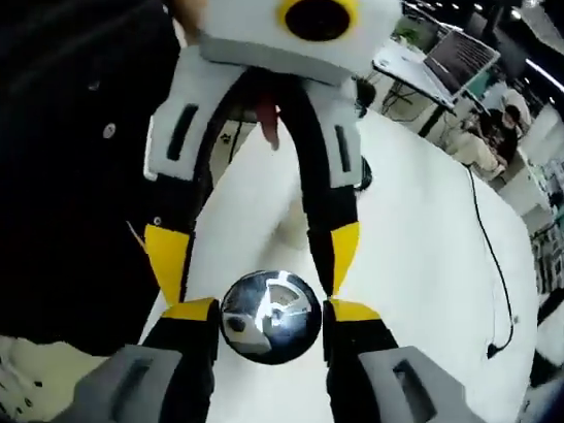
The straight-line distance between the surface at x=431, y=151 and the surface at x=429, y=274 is 14.1 inches.
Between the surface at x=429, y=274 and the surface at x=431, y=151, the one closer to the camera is the surface at x=429, y=274.
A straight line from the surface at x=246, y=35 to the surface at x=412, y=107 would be 97.1 inches long.
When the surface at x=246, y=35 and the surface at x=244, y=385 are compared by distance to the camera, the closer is the surface at x=246, y=35.
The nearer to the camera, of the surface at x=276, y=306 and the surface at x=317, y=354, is the surface at x=276, y=306.
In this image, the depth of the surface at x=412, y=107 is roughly 71.1 inches.
